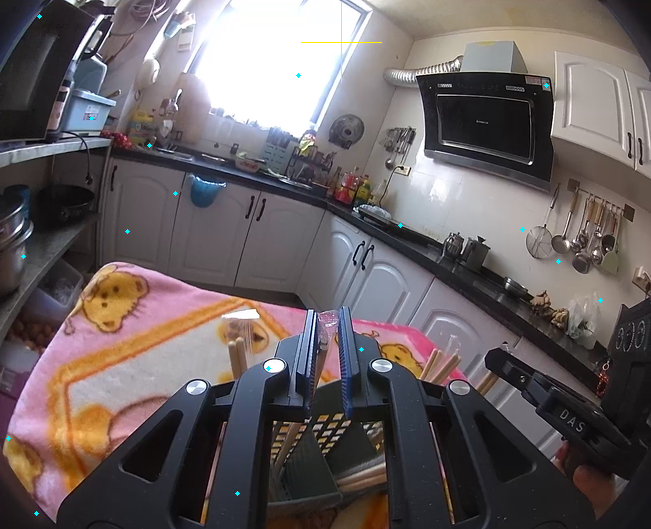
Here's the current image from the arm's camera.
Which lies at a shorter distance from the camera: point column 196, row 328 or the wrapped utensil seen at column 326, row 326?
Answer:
wrapped utensil seen at column 326, row 326
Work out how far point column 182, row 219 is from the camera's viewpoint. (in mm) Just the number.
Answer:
1101
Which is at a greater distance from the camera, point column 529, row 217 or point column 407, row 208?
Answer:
point column 407, row 208
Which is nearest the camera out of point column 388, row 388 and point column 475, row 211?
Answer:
point column 388, row 388
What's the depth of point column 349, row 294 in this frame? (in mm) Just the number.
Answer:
1221
